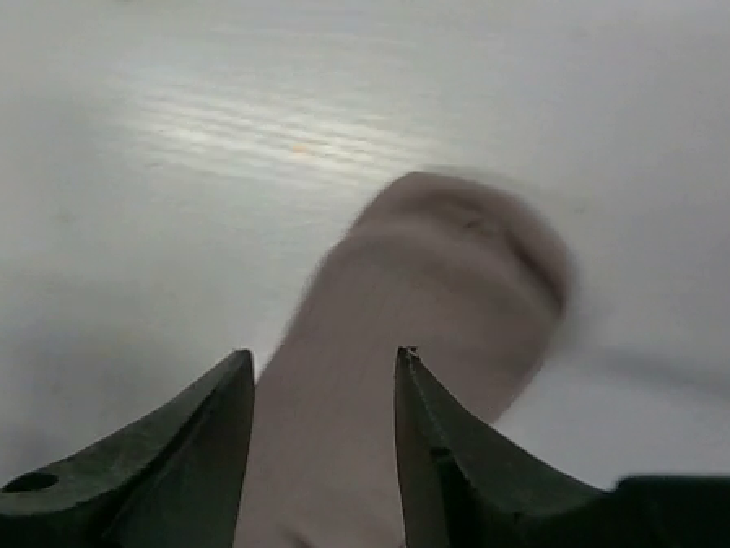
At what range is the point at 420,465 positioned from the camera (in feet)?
0.29

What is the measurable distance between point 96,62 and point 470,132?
147mm

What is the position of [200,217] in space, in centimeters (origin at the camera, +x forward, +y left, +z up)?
(24.3, 6.3, 2.2)

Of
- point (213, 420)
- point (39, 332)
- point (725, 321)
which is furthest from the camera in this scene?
point (39, 332)

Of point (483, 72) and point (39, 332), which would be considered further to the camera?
point (39, 332)

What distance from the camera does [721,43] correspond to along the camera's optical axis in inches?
7.70

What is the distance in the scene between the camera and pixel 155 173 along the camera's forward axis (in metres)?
0.25

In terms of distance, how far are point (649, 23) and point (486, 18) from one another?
4.9cm

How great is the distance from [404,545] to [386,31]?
18.6 centimetres

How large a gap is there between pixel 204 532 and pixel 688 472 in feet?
0.58

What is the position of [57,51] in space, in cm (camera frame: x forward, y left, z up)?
(25.0, 12.2, 8.8)

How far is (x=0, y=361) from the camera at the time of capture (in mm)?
274

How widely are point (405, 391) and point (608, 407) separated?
12.3cm

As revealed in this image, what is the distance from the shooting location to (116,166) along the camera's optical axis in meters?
0.25

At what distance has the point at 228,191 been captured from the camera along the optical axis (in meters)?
0.24

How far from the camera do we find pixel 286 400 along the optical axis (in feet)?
0.80

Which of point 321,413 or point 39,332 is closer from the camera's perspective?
point 321,413

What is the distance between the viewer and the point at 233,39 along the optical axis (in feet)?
0.76

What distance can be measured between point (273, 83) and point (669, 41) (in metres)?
0.13

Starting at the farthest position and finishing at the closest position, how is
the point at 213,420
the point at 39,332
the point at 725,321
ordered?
the point at 39,332, the point at 725,321, the point at 213,420

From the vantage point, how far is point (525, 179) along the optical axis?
21.3cm

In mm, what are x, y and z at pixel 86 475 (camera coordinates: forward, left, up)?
(76, 34, -25)
